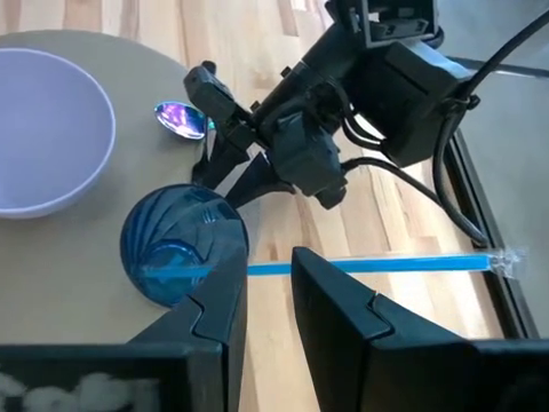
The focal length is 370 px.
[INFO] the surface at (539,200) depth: 1.945 m
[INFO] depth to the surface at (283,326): 0.372 m
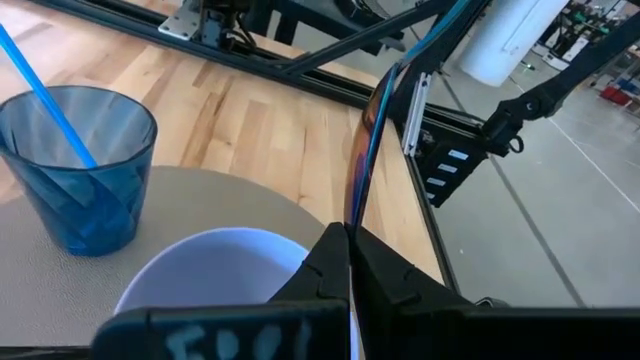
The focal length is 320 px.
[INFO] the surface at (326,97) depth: 0.600 m
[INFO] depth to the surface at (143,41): 0.516 m
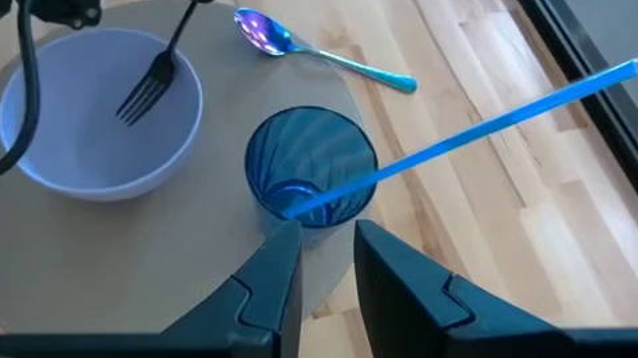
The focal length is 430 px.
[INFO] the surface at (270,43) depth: 0.448 m
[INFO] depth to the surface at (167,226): 0.366 m
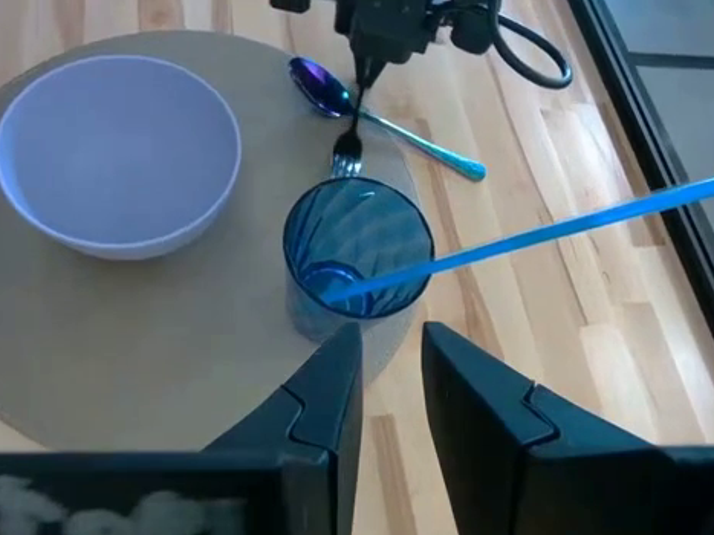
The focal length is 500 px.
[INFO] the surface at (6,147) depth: 0.306 m
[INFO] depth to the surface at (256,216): 0.402 m
